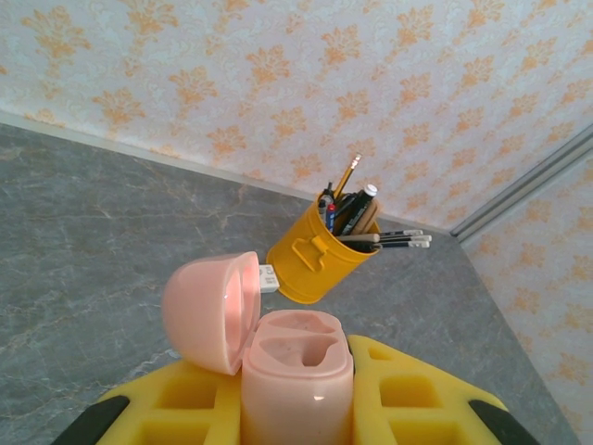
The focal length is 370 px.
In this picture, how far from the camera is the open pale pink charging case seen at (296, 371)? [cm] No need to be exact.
about 6 cm
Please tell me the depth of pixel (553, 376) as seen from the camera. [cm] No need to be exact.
about 69 cm
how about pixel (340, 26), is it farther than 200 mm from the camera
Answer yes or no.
yes
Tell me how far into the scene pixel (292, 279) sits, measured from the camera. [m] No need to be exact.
about 0.43 m
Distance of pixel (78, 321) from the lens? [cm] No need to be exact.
about 31 cm
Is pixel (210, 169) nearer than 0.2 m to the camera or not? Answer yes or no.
no
